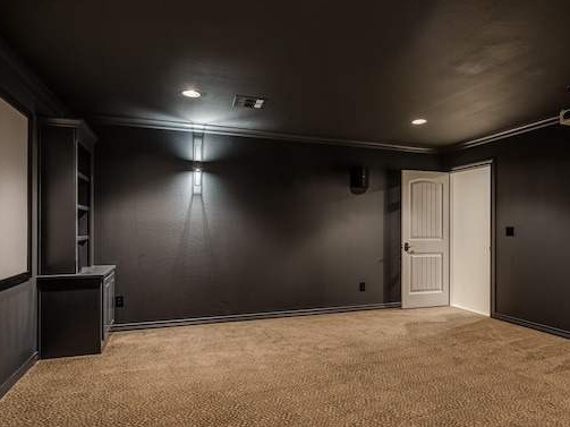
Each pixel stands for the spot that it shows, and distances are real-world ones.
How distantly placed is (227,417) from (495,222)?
4296 mm

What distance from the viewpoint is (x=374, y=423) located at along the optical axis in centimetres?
234

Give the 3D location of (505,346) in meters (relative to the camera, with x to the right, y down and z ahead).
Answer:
(2.30, 1.38, 3.82)

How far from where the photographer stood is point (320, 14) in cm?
228

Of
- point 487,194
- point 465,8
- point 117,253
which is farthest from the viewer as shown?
point 487,194

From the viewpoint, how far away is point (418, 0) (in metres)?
2.10

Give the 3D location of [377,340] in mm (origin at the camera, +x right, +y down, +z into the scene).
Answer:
(1016, 1382, 4101)

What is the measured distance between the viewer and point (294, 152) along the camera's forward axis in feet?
17.6

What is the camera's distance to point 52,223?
372cm

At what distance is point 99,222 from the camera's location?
4625 mm

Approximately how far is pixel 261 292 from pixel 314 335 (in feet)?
3.61

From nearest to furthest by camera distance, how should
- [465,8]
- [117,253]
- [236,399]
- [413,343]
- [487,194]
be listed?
[465,8] < [236,399] < [413,343] < [117,253] < [487,194]

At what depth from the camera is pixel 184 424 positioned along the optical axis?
2.42 metres

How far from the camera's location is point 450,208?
19.4 ft

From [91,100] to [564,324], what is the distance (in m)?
5.61

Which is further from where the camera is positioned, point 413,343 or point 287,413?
point 413,343

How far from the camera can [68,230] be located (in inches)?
147

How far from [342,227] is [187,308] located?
2377 mm

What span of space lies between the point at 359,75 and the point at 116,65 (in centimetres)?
194

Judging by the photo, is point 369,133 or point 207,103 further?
point 369,133

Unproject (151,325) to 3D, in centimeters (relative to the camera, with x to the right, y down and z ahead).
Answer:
(-159, 135, 471)

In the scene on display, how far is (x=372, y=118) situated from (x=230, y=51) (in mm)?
2158

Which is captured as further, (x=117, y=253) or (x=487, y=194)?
(x=487, y=194)
